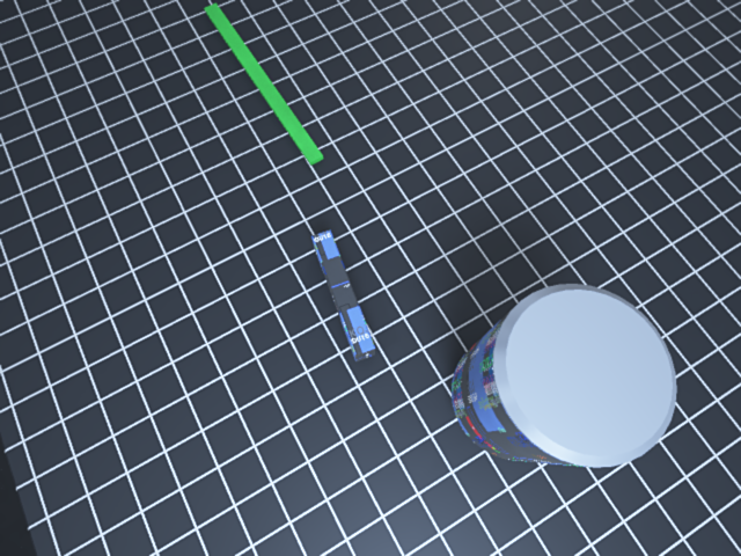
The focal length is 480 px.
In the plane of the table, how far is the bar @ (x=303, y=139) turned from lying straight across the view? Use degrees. 58
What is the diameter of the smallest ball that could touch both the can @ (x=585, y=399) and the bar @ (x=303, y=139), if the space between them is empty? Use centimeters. 17.1
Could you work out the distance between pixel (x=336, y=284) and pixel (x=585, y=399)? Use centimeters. 15.5
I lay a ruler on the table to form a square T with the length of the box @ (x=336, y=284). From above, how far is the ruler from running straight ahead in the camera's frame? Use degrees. 69
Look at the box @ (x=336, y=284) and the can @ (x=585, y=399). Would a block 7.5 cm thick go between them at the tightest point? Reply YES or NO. NO
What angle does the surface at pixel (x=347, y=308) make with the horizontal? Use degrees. 0
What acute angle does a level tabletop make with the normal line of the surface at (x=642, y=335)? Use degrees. 90
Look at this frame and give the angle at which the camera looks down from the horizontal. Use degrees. 70
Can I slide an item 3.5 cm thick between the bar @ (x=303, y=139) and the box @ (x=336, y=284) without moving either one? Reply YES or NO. YES
